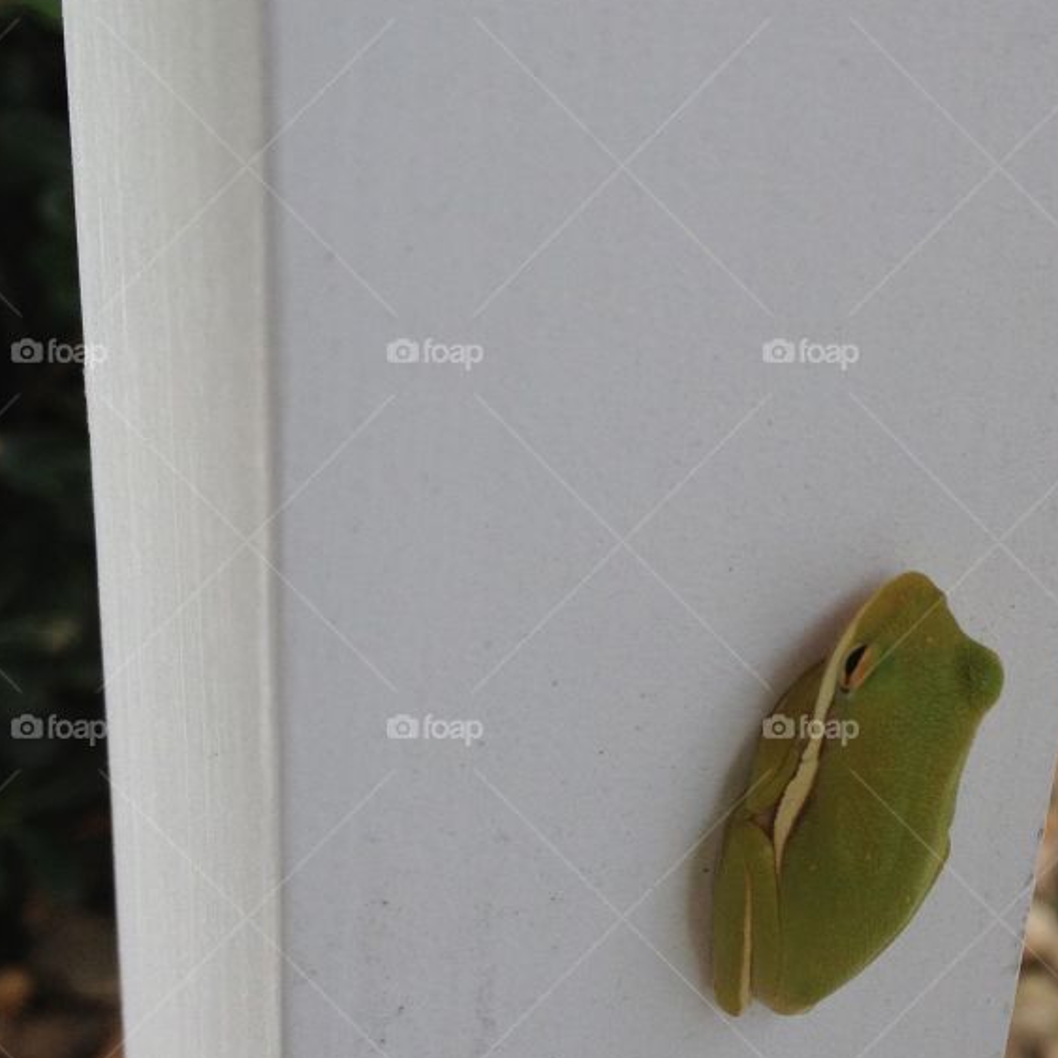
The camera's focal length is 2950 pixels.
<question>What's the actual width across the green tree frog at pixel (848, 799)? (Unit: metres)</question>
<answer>0.020 metres wide.</answer>
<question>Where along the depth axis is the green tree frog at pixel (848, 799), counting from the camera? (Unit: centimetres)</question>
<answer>Roughly 28.6 centimetres.</answer>
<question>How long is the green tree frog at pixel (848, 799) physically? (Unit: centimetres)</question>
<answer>Best guess, 4.5 centimetres.</answer>
